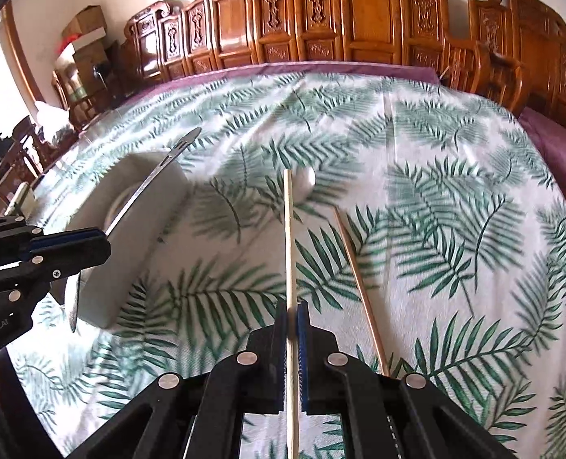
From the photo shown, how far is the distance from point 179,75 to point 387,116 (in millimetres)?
1503

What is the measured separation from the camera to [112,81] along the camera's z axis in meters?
1.263

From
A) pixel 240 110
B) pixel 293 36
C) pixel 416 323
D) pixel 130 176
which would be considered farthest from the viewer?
pixel 293 36

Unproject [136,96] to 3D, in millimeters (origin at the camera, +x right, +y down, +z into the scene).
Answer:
(-986, -913, 1306)

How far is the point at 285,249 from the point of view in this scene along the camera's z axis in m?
0.214

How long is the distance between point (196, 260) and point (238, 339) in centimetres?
8.9

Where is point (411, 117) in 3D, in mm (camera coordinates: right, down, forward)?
(199, -181, 330)

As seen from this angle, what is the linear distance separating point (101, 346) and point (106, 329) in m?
0.019

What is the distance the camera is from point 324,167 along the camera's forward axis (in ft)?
0.899

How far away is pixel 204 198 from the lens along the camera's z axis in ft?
0.907

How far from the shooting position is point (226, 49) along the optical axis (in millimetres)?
1095

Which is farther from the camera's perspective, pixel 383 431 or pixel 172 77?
pixel 172 77

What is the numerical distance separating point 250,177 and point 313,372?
24.2cm

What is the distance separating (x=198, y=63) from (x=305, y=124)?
1317 millimetres

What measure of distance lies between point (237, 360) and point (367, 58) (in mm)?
1230

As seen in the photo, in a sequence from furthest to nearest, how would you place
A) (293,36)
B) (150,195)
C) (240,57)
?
1. (240,57)
2. (293,36)
3. (150,195)

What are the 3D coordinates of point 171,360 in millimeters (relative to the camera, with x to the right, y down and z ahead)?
(-90, 102, 165)

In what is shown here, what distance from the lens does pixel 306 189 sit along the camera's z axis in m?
0.255

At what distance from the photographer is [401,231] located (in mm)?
205

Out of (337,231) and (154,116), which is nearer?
(337,231)

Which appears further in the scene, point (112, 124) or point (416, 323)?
point (112, 124)

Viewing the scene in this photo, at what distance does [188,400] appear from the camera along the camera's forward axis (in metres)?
0.062

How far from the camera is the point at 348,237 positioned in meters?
0.211
